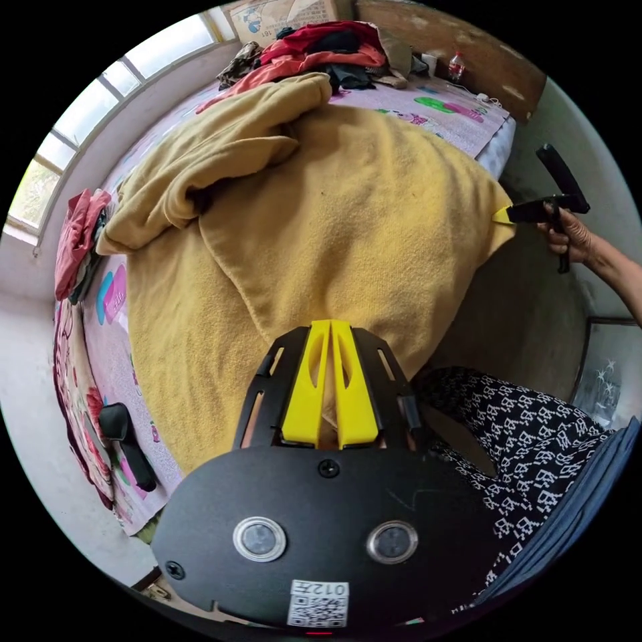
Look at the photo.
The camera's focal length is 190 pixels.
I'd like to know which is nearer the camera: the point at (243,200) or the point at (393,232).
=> The point at (393,232)
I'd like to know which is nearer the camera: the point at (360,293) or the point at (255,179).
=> The point at (360,293)
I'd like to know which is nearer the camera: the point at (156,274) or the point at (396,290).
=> The point at (396,290)
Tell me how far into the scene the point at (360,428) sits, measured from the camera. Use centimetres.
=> ~6.4 cm
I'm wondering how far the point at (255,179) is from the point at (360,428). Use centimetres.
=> ~31.3 cm
